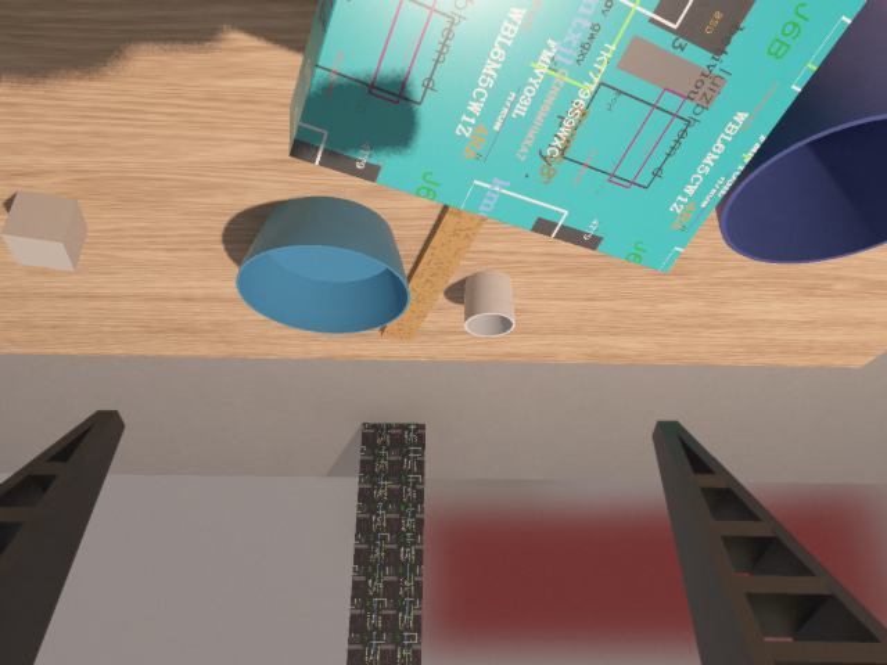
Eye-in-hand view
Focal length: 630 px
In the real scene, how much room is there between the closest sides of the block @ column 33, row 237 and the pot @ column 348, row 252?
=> 96 mm.
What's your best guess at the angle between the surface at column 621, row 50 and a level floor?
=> 25°.
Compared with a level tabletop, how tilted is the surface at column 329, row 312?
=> 75°.
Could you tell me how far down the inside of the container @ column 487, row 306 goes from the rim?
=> 26 mm.
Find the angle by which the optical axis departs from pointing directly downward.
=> 63°.
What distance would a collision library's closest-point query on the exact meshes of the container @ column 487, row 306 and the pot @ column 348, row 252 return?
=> 48 mm.
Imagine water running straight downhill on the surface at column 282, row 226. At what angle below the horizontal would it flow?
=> 74°.
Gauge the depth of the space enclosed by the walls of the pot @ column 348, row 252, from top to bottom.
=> 34 mm.
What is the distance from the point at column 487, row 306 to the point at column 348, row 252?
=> 97 mm.
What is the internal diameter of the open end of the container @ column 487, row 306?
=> 31 mm.
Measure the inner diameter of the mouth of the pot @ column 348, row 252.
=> 100 mm.
